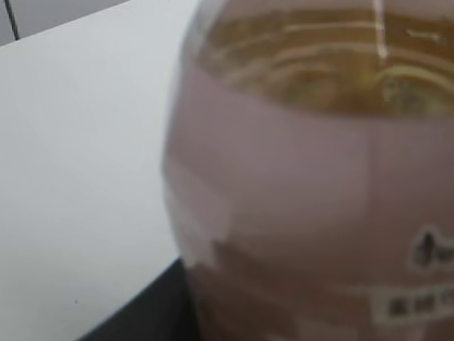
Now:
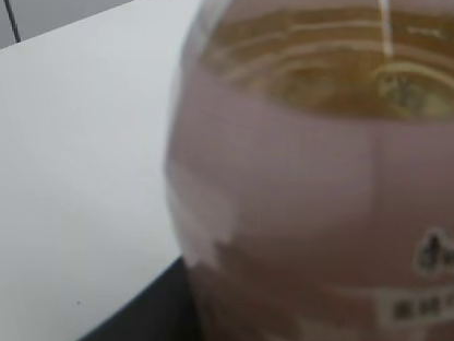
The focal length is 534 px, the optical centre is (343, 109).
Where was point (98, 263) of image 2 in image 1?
[97, 264]
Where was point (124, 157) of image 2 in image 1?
[124, 157]
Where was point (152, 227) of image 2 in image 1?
[151, 228]
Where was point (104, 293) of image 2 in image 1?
[103, 293]
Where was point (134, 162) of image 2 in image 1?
[134, 162]
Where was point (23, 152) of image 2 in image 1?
[22, 151]
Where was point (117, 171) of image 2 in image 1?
[116, 170]
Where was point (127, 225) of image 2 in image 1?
[126, 225]
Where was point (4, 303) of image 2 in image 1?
[3, 303]
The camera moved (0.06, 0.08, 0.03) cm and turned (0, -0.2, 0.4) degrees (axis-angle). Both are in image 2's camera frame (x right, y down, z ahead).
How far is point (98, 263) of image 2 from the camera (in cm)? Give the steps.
In image 1: (97, 264)
Lens distortion: small
With the camera's turn undone = (97, 264) rotated by (0, 0.2, -0.4) degrees = (100, 265)
Disparity in x = 100 − 98 = 2 px, too small to triangulate
Estimated depth ≈ 18.9 cm
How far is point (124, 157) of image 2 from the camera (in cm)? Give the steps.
In image 1: (124, 157)
Lens distortion: small
With the camera's turn undone = (124, 157) rotated by (0, 0.2, -0.4) degrees = (127, 158)
Disparity in x = 127 − 124 = 3 px, too small to triangulate
Estimated depth ≈ 24.1 cm
